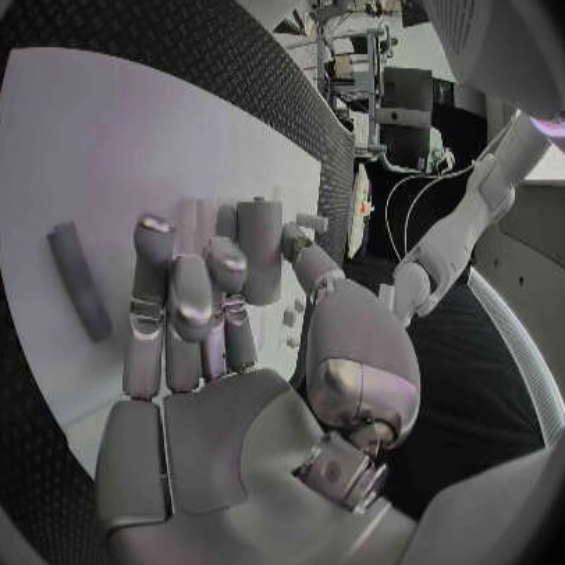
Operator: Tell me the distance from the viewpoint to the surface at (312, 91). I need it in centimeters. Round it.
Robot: 24
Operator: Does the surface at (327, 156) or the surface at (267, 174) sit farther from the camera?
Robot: surface at (327, 156)
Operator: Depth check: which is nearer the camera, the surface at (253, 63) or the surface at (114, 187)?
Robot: surface at (114, 187)
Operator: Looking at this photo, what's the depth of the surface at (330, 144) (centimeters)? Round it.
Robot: 35
